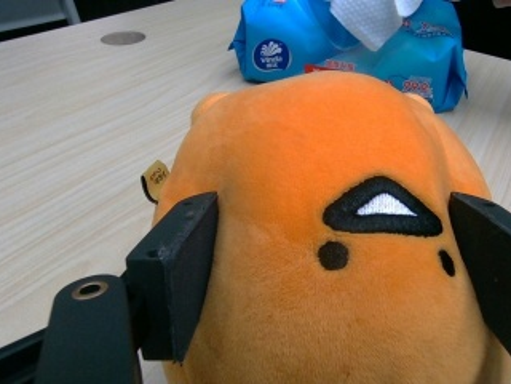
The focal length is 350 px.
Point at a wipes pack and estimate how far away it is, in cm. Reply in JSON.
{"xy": [293, 40], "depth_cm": 29.9}
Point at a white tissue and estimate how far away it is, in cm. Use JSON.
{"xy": [371, 18], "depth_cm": 26.7}
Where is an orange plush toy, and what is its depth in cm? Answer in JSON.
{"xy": [328, 157], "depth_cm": 7.9}
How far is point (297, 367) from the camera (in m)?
0.068
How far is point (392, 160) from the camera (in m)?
0.080
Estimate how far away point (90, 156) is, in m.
0.242
